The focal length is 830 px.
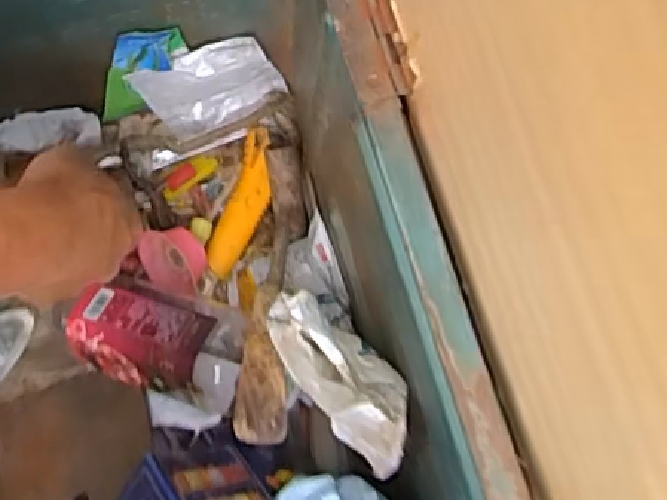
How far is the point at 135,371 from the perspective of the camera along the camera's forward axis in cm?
59.1

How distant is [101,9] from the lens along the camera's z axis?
0.531 m

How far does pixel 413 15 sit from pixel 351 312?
31.5 centimetres

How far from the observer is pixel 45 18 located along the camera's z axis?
0.520m

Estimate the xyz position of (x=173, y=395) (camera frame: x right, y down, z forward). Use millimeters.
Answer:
(-114, 101, 592)

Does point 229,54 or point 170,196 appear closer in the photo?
point 229,54

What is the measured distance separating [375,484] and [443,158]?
0.839 feet

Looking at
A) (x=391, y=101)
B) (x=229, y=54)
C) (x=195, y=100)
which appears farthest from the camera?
(x=195, y=100)

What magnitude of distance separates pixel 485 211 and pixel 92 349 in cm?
36.9

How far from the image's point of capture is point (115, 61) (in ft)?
1.949

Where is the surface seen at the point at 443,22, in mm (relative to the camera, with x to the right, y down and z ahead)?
(39, -82, 296)

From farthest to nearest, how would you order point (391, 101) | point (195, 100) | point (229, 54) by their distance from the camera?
1. point (195, 100)
2. point (229, 54)
3. point (391, 101)

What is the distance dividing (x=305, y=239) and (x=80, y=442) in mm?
224

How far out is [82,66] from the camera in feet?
1.946

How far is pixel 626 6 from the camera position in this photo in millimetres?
174

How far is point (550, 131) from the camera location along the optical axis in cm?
23.3

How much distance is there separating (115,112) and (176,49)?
104mm

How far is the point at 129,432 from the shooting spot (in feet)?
2.009

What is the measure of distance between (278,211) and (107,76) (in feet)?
0.566

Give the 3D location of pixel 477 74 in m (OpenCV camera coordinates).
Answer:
(0.047, -0.058, 0.275)

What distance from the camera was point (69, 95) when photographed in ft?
2.072

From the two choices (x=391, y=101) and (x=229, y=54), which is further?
(x=229, y=54)
